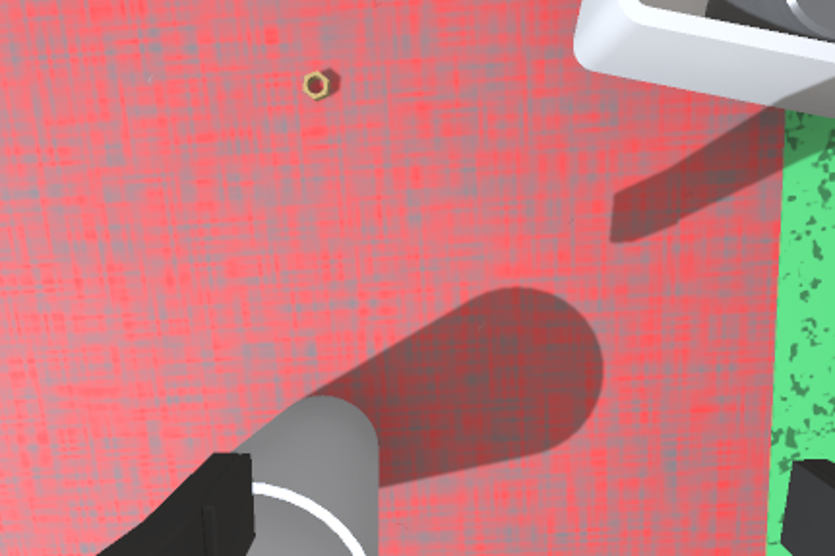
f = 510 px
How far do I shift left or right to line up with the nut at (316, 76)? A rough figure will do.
6 cm to the left, more or less.

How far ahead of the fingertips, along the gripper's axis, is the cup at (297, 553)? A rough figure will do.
It's 9 cm.

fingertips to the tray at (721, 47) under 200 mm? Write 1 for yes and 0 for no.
1

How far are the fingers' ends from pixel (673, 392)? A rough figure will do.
approx 15 cm

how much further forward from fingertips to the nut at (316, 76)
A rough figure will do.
Around 12 cm forward.

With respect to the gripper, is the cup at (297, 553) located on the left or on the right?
The cup at (297, 553)? left.

